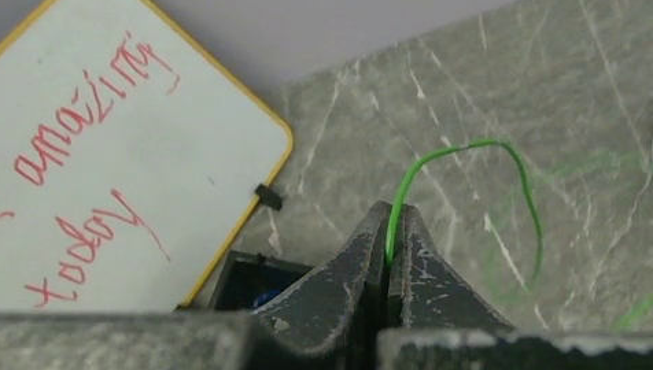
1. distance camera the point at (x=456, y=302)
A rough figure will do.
Approx. 85mm
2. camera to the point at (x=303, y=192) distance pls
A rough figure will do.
Approx. 706mm
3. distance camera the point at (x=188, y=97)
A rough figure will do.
Approx. 634mm
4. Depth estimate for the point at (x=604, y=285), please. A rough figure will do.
Approx. 587mm
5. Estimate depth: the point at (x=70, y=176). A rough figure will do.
Approx. 579mm
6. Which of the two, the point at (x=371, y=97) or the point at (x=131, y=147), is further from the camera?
The point at (x=371, y=97)
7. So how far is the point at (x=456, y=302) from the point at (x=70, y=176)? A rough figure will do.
Approx. 553mm
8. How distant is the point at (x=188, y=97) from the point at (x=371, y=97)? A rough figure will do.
Approx. 229mm
